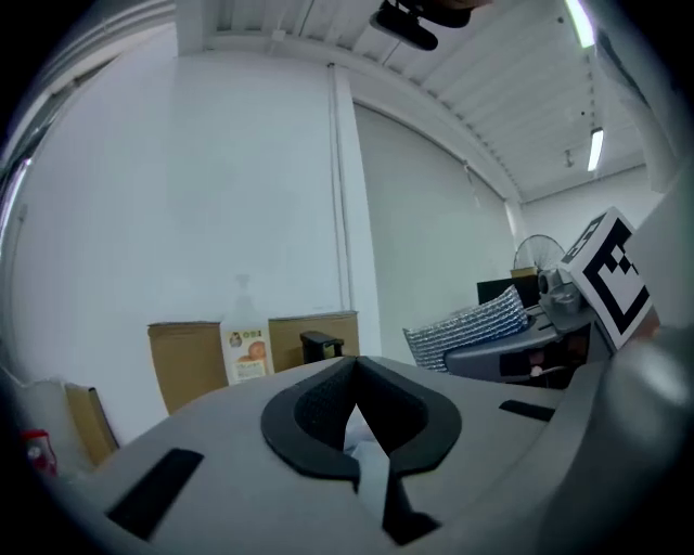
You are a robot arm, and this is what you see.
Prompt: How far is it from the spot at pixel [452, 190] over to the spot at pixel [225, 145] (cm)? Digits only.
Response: 176.9

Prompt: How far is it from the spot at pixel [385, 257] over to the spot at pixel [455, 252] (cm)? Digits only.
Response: 76.2

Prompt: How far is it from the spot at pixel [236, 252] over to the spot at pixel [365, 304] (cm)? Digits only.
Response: 42.2

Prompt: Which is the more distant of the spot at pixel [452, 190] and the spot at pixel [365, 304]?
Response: spot at pixel [452, 190]

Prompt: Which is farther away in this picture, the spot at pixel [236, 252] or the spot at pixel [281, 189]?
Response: spot at pixel [281, 189]

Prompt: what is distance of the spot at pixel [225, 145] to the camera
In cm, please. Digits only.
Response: 39.8

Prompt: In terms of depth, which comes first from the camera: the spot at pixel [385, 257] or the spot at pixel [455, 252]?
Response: spot at pixel [385, 257]

